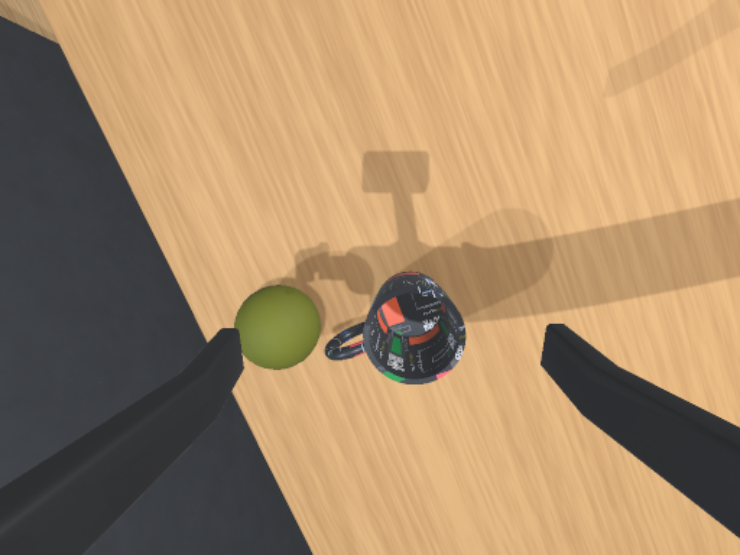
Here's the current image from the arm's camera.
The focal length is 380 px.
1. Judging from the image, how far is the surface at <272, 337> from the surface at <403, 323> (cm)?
12.4
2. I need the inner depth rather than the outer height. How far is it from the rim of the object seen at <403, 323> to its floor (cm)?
8.5
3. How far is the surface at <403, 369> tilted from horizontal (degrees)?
88
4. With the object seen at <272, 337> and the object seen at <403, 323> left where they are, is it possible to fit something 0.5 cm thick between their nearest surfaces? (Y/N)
Y
